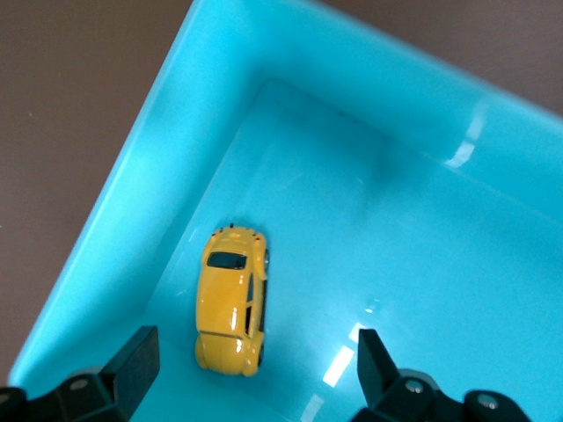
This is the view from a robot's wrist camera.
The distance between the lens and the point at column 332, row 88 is 0.222 meters.
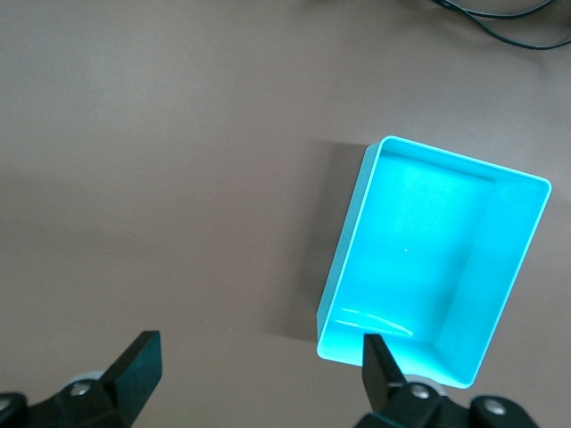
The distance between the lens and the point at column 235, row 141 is 0.530 meters.
